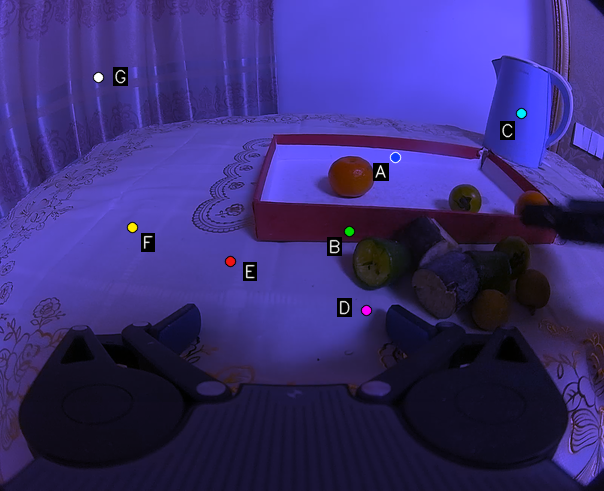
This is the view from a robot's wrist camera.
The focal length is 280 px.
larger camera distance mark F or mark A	mark A
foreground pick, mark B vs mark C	mark B
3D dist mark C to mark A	35.5 cm
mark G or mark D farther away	mark G
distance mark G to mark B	87.5 cm
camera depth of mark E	19.5 cm
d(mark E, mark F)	11.7 cm
